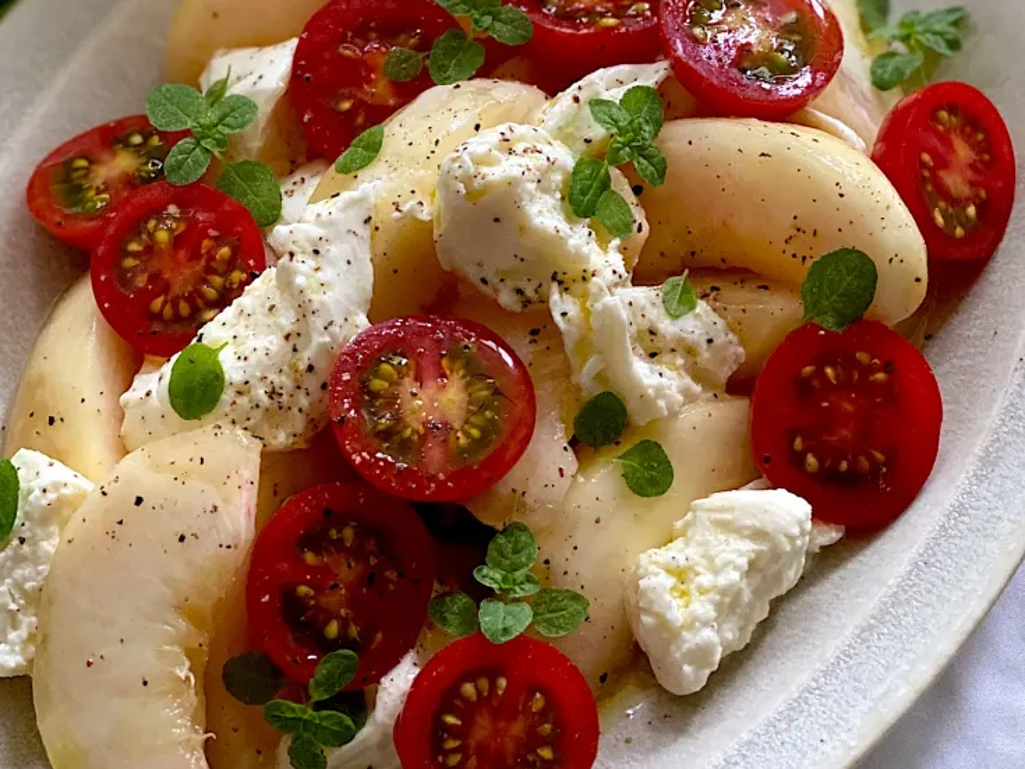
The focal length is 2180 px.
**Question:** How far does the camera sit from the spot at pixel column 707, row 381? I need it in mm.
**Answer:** 340 mm.

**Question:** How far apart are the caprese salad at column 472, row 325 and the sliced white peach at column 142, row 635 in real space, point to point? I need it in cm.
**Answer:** 6.8 cm.

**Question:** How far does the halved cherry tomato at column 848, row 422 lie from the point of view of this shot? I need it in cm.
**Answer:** 33.0 cm.

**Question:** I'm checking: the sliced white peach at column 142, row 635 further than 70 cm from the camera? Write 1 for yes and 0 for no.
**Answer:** 0

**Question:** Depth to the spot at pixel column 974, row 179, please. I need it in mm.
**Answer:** 352 mm.

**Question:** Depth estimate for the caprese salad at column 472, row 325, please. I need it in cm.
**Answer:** 33.0 cm.

